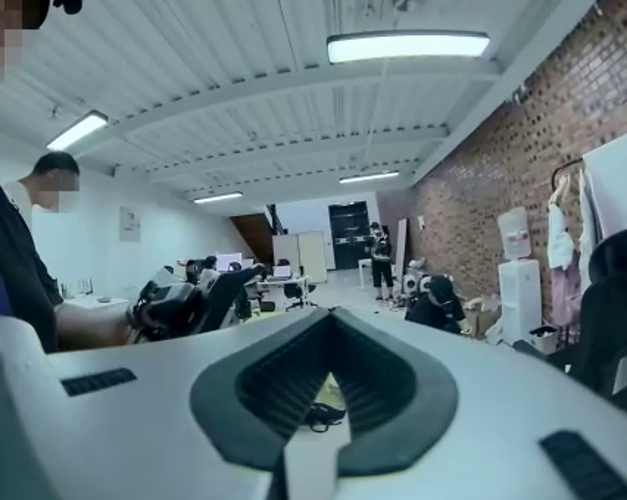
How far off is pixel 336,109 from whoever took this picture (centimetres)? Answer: 235.7 centimetres
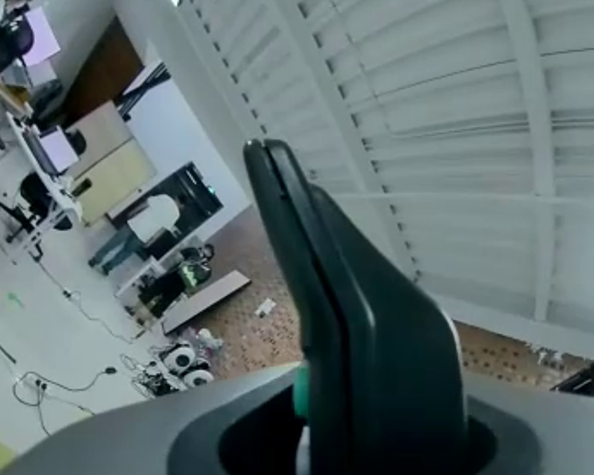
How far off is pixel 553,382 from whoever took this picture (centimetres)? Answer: 121.9 centimetres
